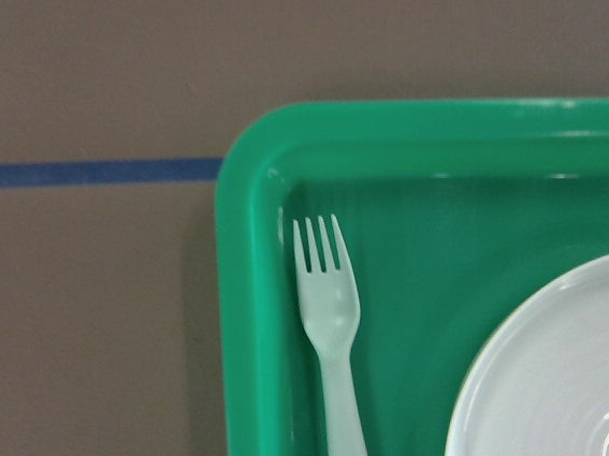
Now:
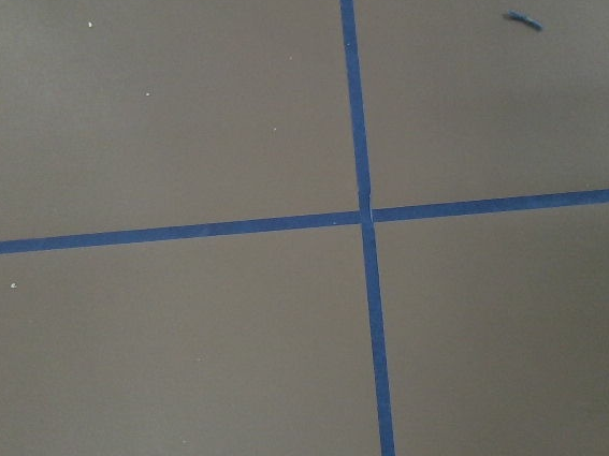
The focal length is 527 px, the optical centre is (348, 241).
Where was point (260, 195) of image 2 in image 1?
out of view
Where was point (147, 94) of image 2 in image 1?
out of view
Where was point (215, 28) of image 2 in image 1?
out of view
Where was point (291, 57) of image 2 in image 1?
out of view
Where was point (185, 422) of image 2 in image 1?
out of view
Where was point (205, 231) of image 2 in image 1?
out of view
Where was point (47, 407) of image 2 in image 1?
out of view
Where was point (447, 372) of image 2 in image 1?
out of view
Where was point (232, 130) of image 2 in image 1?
out of view
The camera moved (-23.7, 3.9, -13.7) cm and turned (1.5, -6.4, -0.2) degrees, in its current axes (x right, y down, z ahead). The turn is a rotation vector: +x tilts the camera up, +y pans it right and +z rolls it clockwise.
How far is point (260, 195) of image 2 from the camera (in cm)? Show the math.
In image 1: out of view, so can't triangulate
Estimated depth ≈ 39.6 cm
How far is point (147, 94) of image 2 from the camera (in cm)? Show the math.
In image 1: out of view, so can't triangulate
Estimated depth ≈ 40.8 cm
